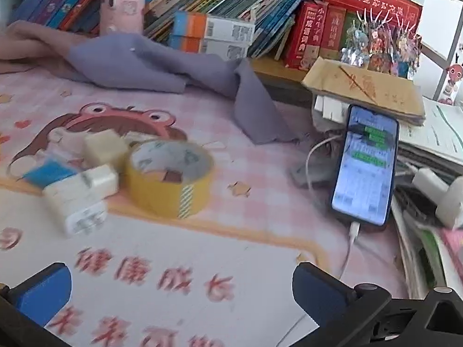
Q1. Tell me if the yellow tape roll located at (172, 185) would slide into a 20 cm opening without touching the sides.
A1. yep

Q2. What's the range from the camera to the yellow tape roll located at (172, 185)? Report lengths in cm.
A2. Somewhere near 32.3 cm.

